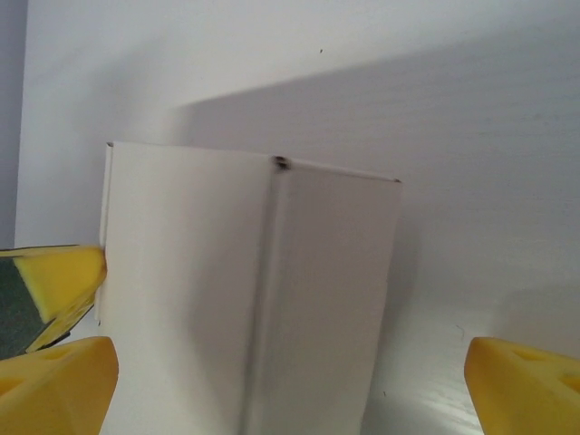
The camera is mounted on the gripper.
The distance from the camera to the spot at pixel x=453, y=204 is 106 millimetres.
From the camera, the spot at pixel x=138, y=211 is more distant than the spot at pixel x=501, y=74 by 49 millimetres.
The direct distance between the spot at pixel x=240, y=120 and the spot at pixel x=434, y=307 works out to 122 millimetres.
